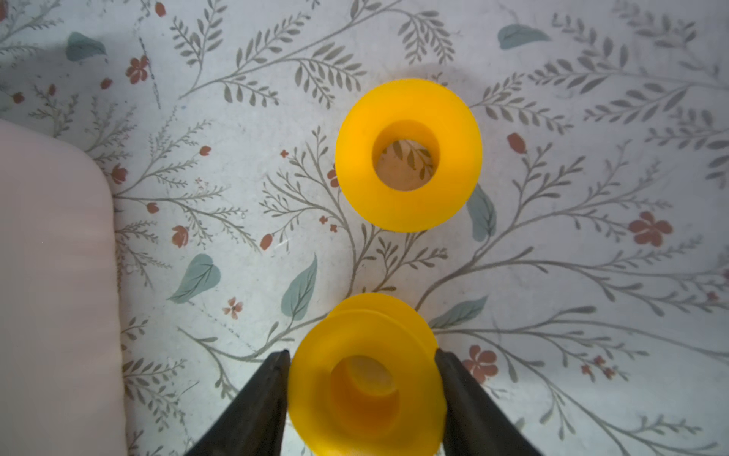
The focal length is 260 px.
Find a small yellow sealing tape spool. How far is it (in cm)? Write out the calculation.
Location: (414, 110)
Edge pixels: (408, 79), (408, 231)
Apparent size = 231 - 79 = 152 px
Real size ~ 5.8 cm
Distance = focal length * real size / apparent size = 260 * 5.8 / 152 = 9.9 cm
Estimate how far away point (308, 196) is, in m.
0.14
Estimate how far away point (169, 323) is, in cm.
14.3
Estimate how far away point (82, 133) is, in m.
0.16
